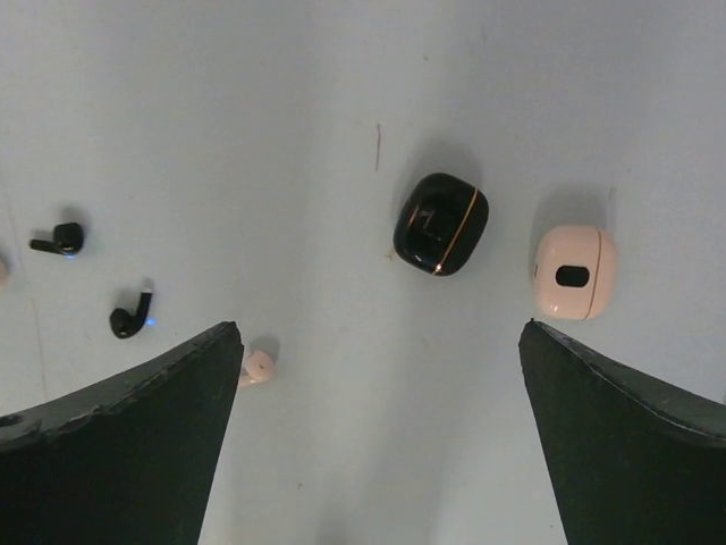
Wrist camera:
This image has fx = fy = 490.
the off-white charging case at (573,271) depth (from camera): 10.4 inches.
the black charging case at (439,224) z-depth: 10.1 inches.
camera depth of the spot at (452,123): 10.7 inches.
depth at the spot at (216,226): 11.0 inches.
range to the spot at (258,159): 10.7 inches.
